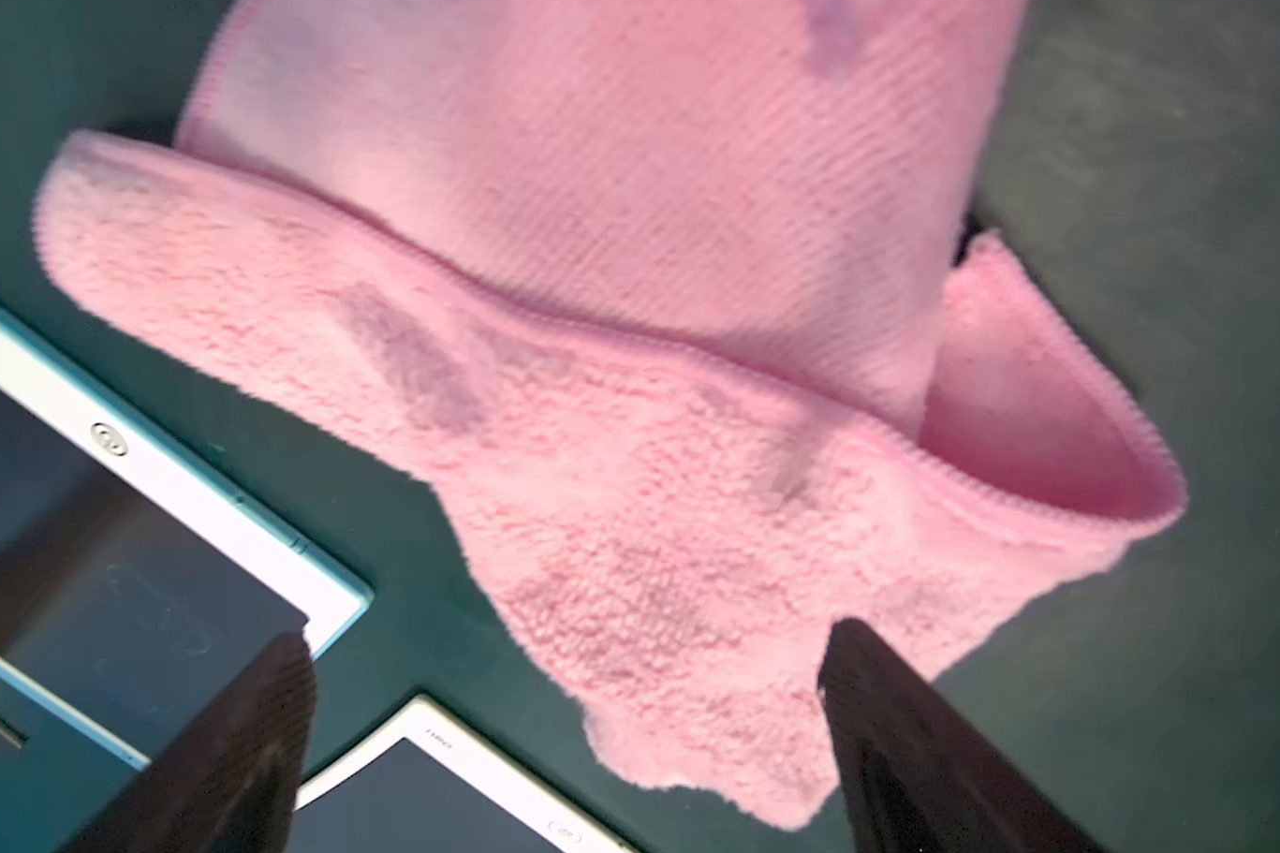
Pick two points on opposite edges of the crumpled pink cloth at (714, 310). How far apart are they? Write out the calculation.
True span ≈ 18.8 cm
Opposite edges: (88, 310), (1053, 310)
Span in the image = 1053 - 88 = 965 px
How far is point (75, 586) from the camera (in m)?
0.26
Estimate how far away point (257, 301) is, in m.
0.13
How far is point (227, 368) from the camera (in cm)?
14.3
